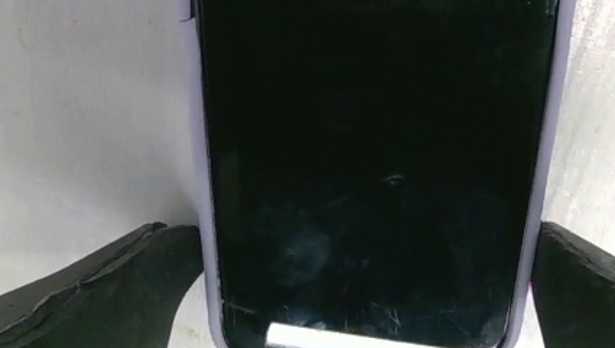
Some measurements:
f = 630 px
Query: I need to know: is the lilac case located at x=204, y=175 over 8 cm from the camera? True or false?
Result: True.
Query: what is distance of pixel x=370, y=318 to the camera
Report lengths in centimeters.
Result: 14.2 cm.
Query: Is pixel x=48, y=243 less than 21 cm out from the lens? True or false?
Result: True.
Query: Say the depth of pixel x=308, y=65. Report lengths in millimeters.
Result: 119 mm.
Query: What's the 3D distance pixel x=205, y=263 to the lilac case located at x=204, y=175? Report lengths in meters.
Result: 0.022 m.
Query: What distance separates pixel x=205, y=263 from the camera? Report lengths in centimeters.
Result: 14.1 cm.
